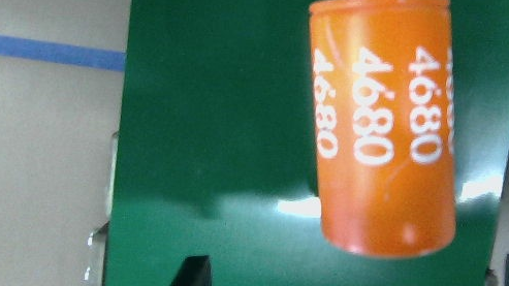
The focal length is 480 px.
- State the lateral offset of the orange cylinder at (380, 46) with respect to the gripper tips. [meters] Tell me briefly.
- 0.004 meters right, roughly.
